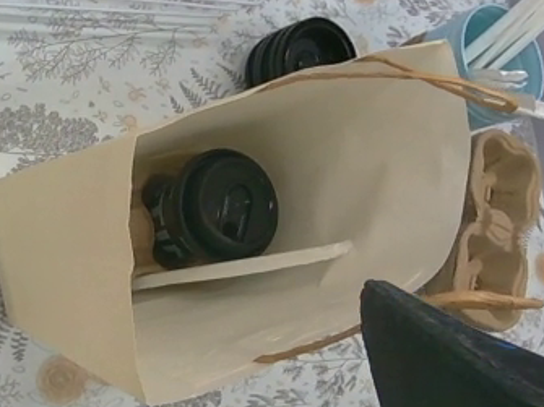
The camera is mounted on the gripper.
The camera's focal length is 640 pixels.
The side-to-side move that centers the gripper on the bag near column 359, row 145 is 11.9 centimeters to the right.
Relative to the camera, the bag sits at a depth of 42.0 centimeters.
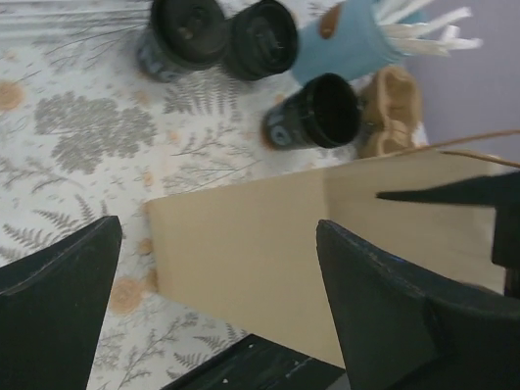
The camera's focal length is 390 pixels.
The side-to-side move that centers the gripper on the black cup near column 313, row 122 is 10.6 centimeters to the right.
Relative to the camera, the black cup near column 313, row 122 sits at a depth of 43.6 centimeters.
